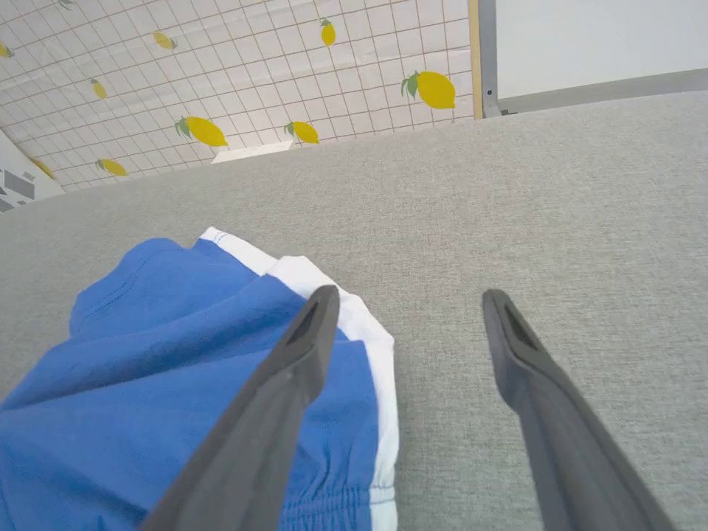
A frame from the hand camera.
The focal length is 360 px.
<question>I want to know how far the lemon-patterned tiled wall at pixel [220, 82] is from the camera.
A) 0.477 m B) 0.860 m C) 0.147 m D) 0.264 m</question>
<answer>B)</answer>
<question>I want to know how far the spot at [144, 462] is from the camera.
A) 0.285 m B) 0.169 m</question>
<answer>B)</answer>
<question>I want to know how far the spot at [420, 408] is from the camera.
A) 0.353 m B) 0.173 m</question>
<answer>B)</answer>
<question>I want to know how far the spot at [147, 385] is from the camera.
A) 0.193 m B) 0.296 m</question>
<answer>A)</answer>
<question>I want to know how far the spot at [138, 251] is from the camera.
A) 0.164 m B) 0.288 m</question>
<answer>B)</answer>
